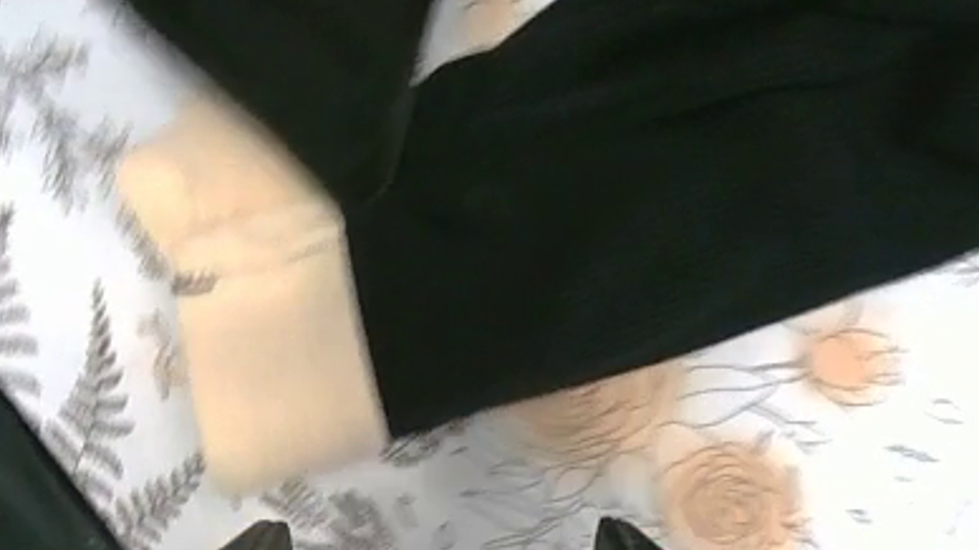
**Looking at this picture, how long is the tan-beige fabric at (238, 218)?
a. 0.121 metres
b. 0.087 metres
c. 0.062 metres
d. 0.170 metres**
b

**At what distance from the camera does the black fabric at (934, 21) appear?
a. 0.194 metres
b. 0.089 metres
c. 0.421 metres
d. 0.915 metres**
a

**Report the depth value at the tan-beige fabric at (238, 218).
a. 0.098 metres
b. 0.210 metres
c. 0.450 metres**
b

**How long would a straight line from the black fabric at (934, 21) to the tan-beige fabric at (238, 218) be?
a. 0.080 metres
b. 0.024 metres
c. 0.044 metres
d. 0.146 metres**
d

